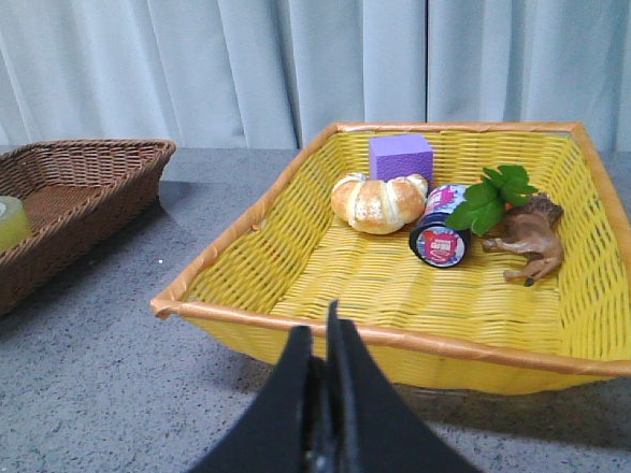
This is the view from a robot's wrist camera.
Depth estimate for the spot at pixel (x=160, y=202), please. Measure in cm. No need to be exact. 67cm
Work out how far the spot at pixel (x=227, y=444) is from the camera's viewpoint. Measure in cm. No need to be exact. 7cm
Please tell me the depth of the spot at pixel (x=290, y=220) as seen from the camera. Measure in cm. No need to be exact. 51cm
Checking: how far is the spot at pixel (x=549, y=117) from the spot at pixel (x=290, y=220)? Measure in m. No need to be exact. 0.40m
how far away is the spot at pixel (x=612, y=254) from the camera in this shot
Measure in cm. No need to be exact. 36cm
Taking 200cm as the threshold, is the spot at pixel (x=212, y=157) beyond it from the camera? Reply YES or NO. NO
